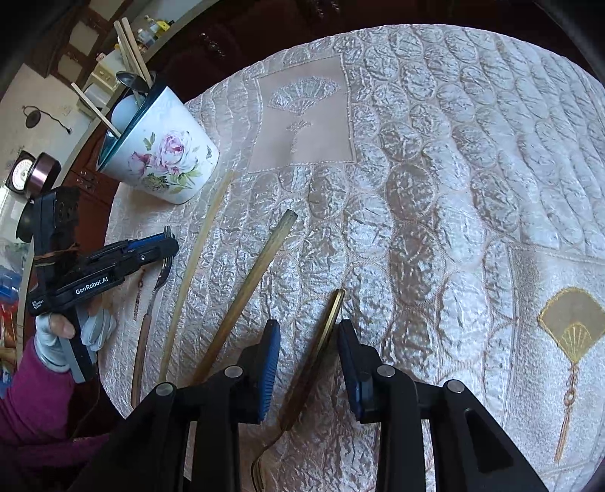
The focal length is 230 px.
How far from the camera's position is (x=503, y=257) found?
0.292ft

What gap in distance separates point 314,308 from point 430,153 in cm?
12.6

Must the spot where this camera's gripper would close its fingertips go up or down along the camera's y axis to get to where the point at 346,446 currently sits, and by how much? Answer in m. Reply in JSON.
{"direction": "down", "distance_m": 0.056}

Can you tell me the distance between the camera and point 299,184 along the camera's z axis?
164 mm

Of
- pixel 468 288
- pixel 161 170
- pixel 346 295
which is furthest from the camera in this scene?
pixel 161 170

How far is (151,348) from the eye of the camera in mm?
185

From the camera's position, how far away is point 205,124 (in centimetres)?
24.6

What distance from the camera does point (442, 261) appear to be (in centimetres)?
10.5

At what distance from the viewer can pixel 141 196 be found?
29.5 cm

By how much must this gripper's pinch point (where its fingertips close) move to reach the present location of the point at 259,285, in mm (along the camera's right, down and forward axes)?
(-31, -26, 22)

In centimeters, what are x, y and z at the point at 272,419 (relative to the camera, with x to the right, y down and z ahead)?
(-1.9, 8.9, 11.7)

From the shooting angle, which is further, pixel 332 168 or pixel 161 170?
pixel 161 170

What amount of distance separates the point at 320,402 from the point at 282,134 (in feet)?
0.70

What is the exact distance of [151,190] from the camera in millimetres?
207

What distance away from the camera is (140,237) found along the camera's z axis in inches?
10.62

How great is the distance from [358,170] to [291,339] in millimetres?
117

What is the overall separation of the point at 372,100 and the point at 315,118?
54mm

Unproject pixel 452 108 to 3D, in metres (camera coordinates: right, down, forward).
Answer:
(0.115, -0.126, 0.122)

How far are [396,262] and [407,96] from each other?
14.5cm

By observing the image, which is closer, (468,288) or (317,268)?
(468,288)

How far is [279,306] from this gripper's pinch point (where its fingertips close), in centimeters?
2.4

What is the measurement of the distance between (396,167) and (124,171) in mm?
239

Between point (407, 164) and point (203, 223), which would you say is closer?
point (407, 164)

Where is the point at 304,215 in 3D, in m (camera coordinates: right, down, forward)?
(-0.001, -0.036, 0.154)

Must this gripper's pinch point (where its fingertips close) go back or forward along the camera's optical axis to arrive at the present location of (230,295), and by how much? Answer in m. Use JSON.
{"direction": "forward", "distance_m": 0.031}

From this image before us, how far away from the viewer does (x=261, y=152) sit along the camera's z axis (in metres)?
0.20

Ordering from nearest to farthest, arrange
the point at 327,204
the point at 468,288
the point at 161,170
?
the point at 468,288 → the point at 327,204 → the point at 161,170
